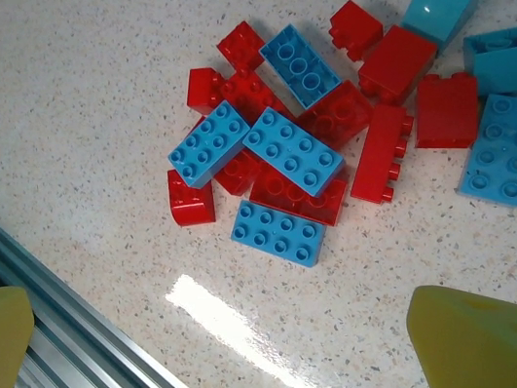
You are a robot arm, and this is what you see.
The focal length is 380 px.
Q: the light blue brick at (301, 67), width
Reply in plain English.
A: Side to side, the width of the light blue brick at (301, 67) is about 3.1 cm.
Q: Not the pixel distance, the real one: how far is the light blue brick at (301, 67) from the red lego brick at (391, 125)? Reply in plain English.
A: Measured in 3D, the distance from the light blue brick at (301, 67) to the red lego brick at (391, 125) is 8.2 cm.
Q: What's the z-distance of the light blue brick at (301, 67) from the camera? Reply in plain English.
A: The z-distance from the camera to the light blue brick at (301, 67) is 28.9 cm.
